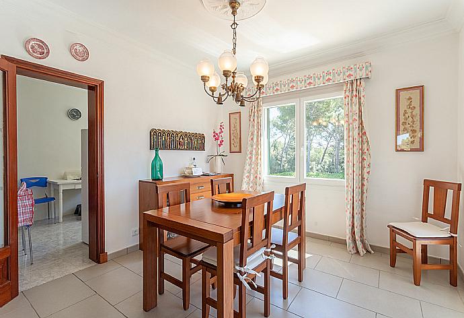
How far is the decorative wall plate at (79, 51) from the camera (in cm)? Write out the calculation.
Edges: (69, 52), (89, 52)
Real size ≈ 21.4 cm
Size in pixels = 89 - 69 = 20 px
Focal length ≈ 240 px
Distance from the camera = focal length × real size / size in pixels = 240 × 21.4 / 20 = 256.8 cm
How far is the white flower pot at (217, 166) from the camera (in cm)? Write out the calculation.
Edges: (217, 156), (217, 173)
Real size ≈ 31.6 cm
Size in pixels = 173 - 156 = 17 px
Distance from the camera = focal length × real size / size in pixels = 240 × 31.6 / 17 = 446.1 cm
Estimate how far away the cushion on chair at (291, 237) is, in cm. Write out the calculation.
Edges: (271, 229), (299, 236)
Real size ≈ 27.8 cm
Size in pixels = √((299 - 271)² + (236 - 229)²) = 29 px
Distance from the camera = focal length × real size / size in pixels = 240 × 27.8 / 29 = 230.1 cm
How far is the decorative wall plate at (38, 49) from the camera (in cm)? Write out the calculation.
Edges: (24, 48), (49, 48)
Real size ≈ 23.8 cm
Size in pixels = 49 - 24 = 25 px
Distance from the camera = focal length × real size / size in pixels = 240 × 23.8 / 25 = 228.5 cm
